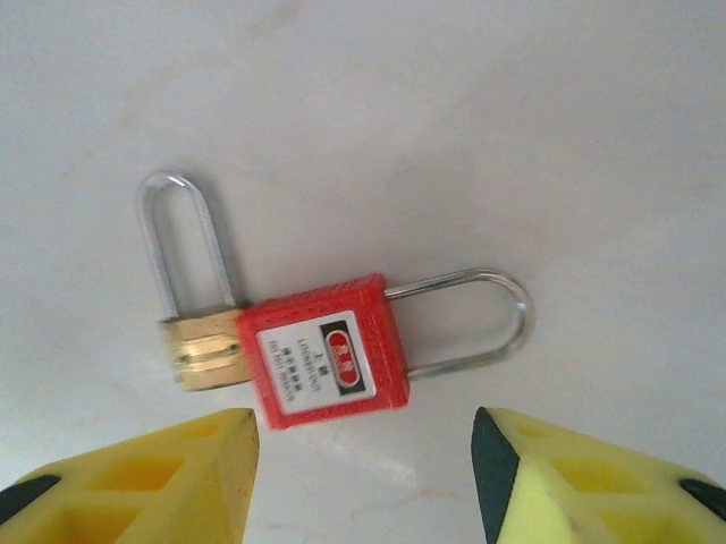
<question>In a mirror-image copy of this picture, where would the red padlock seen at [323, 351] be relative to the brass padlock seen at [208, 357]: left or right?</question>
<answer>left</answer>
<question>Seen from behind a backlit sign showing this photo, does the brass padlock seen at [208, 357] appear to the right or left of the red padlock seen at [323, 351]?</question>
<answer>right</answer>
